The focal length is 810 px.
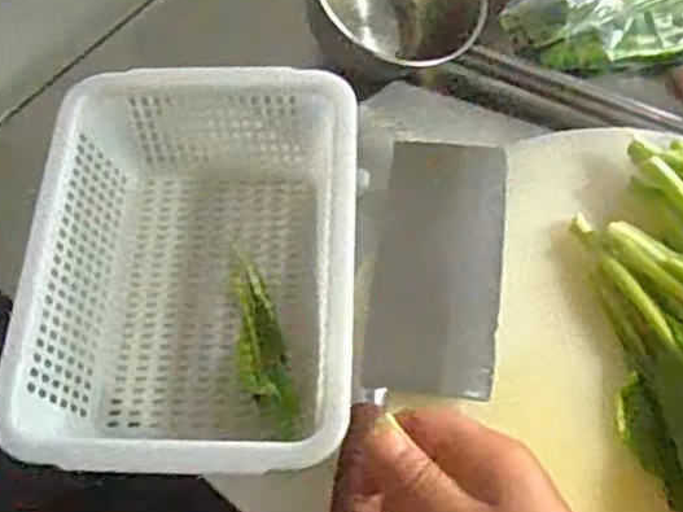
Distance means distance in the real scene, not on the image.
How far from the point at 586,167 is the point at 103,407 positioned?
406 millimetres

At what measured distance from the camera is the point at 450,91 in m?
0.732

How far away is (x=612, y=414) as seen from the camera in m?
0.526

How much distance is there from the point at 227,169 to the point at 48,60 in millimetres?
269

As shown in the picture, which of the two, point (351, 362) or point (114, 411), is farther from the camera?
point (114, 411)

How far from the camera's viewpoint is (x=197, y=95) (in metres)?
0.637

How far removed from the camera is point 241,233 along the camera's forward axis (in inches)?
25.66

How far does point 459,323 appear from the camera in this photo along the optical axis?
0.553 metres

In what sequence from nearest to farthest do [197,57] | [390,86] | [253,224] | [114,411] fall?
1. [114,411]
2. [253,224]
3. [390,86]
4. [197,57]

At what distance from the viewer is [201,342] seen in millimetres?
618

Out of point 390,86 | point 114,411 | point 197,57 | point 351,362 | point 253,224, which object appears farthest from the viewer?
point 197,57

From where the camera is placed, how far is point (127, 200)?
0.664 meters

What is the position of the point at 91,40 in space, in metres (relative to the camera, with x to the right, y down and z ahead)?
(-0.256, -0.220, 0.814)

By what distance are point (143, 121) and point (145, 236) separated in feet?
0.308

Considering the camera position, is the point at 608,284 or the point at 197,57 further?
the point at 197,57

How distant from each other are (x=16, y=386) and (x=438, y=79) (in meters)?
0.444

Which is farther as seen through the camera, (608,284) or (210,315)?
(210,315)

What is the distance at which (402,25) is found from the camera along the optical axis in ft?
2.441

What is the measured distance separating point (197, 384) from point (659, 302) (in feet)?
1.068

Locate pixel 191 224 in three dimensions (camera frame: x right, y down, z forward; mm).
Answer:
(-124, -26, 660)

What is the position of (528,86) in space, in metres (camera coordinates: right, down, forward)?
(0.157, -0.144, 0.687)

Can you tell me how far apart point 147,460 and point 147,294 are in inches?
6.83

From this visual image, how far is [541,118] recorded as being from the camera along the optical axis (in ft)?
2.246
